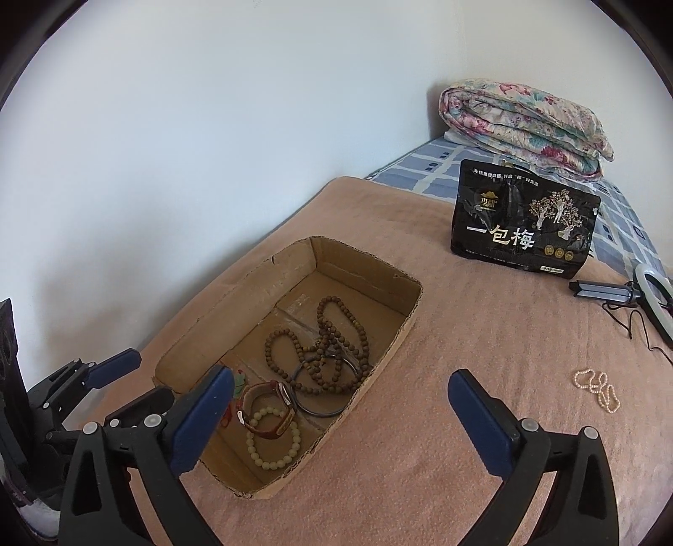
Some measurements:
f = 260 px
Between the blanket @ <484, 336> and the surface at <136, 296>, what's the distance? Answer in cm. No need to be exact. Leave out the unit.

48

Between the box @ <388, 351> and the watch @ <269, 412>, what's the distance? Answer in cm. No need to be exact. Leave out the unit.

13

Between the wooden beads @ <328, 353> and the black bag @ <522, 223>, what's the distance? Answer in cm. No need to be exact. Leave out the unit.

32

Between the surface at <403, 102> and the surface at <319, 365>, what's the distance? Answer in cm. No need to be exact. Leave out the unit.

83

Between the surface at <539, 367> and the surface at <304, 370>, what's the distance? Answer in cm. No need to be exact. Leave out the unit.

27

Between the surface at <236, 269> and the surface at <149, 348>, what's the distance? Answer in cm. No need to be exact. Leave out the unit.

19

